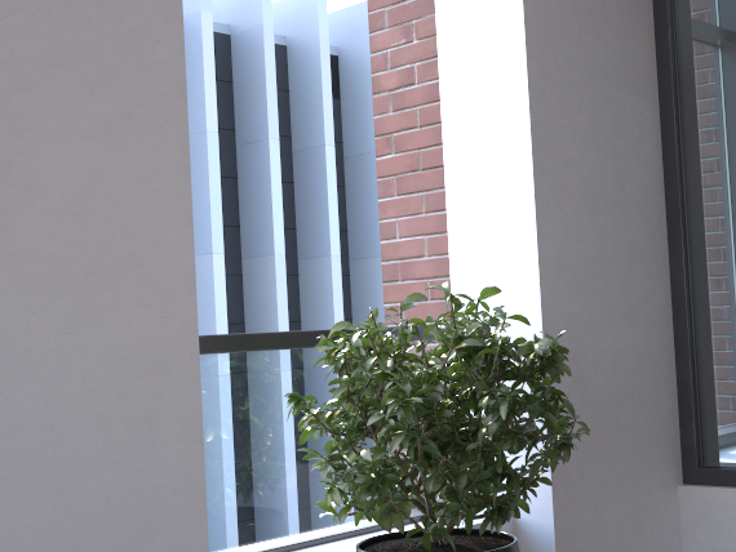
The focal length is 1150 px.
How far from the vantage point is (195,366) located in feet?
8.27

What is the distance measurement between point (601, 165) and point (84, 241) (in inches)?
78.1

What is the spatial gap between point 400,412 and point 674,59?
6.73 feet

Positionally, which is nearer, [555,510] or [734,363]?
[555,510]

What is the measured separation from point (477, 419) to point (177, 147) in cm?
110

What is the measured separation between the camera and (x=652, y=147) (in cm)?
402

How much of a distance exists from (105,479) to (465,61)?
194cm

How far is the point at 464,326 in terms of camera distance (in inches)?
113

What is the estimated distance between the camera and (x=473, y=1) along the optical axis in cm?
366

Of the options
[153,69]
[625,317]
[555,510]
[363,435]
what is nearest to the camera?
[153,69]

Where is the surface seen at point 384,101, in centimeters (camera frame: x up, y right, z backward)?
(60, 6, -393)

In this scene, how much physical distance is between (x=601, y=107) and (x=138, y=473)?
212cm

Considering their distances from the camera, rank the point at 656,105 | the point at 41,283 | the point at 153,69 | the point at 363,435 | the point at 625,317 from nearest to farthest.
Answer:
the point at 41,283, the point at 153,69, the point at 363,435, the point at 625,317, the point at 656,105

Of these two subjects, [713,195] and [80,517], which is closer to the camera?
[80,517]

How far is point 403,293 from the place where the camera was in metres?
3.86

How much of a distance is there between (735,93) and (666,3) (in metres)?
0.42

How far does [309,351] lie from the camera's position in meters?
3.24

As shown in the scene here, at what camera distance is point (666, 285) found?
4.03 meters

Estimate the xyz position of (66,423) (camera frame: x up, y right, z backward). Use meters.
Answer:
(-0.30, -0.60, -2.28)

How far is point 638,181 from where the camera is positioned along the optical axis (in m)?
3.94

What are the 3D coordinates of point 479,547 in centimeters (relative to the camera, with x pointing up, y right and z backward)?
(-69, 28, -288)

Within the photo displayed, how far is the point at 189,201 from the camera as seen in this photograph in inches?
100
